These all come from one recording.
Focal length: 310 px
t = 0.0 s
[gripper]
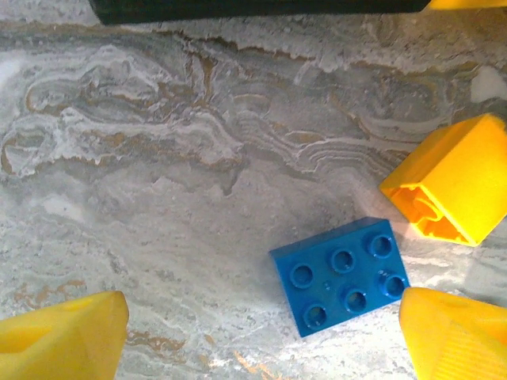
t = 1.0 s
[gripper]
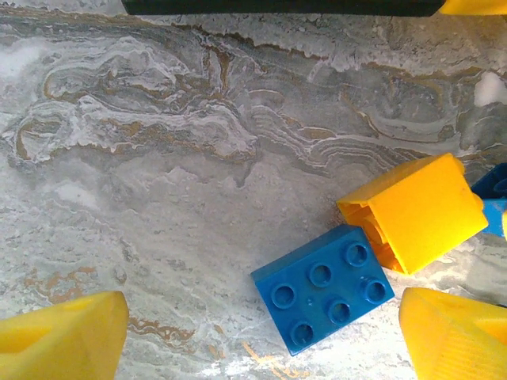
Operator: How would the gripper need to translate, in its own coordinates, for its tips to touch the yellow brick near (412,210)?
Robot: Right by 0.055 m, then up by 0.016 m, then forward by 0.030 m.
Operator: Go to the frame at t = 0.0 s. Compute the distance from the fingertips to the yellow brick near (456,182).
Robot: 0.082 m.
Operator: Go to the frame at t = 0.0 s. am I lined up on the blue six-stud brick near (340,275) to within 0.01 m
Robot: Nope.
